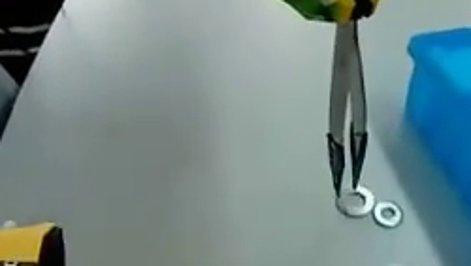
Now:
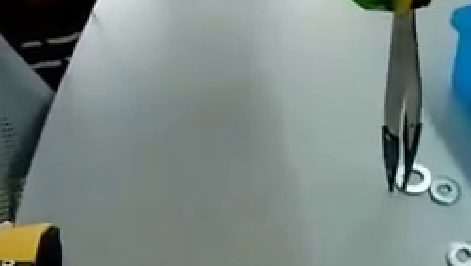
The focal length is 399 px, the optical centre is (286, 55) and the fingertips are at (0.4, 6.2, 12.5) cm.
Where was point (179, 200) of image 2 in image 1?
[135, 201]
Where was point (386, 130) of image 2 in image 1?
[330, 138]
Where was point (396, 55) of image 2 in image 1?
[339, 63]
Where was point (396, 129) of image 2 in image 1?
[341, 137]
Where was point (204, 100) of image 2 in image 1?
[164, 104]
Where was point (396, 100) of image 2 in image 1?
[339, 107]
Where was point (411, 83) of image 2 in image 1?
[354, 93]
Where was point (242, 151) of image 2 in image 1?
[196, 157]
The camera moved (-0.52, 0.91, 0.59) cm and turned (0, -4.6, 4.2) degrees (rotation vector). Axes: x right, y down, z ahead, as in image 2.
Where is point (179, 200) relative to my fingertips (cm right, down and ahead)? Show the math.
Same point in image 1: (135, 201)
Lens distortion: too large to triangulate
Depth by eye ≈ 18.9 cm
Right of the camera ≈ -5.5 cm
Down from the camera ≈ 7.4 cm
Offset = (right, down, depth) − fingertips = (-5.5, 7.4, 18.9) − (0.4, 6.2, 12.5) = (-5.9, 1.2, 6.4) cm
Between the fingers? no
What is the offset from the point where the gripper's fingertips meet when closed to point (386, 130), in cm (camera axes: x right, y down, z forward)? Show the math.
Same point in image 1: (330, 138)
Lens distortion: small
With the camera's turn undone = (330, 138) rotated by (0, 4.6, -4.2) degrees = (369, 134)
Disparity in x = 369 − 386 = -17 px
Pixels from centre = 369 − 286 = 83 px
Depth = (focal length × move right − pixels from centre × move ahead) / disparity = (399 × (-0.52) − 83 × 0.59) / (-17) = (-207.48 − 48.97) / (-17) = -256.45 / (-17) = 15.1 cm
Right of the camera = (x − centre x) × depth / focal length = (386 − 286) × 15.1 / 399 = 3.8 cm
Down from the camera = (y − centre y) × depth / focal length = (130 − 55) × 15.1 / 399 = 2.8 cm
Offset = (right, down, depth) − fingertips = (3.8, 2.8, 15.1) − (0.4, 6.2, 12.5) = (3.4, -3.4, 2.6) cm
Between the fingers? no
